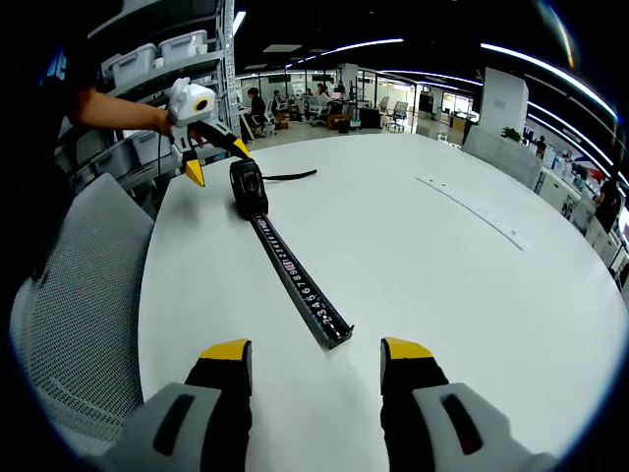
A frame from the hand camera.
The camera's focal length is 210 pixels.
> Any idea how far the surface at (430, 328) is from the surface at (247, 302) (m)?
approx. 0.190 metres
> What's the distance from my viewpoint to the surface at (480, 287) (m)?
approx. 0.199 metres
> Give me the range from the camera to the surface at (430, 328). (in m)
approx. 0.171 metres
> So which is further, the surface at (394, 128) or the surface at (247, 302)?
the surface at (394, 128)
